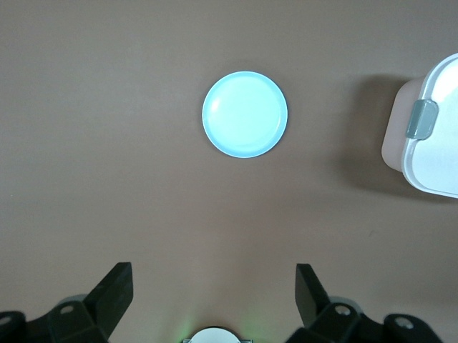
A hand reaching in from which edge of the photo is more likely to knock the white box @ (436, 161), left or right? Answer: right
Suppose I mirror this picture across its horizontal axis. Would the white box @ (436, 161) then appear on the right or left? Answer: right
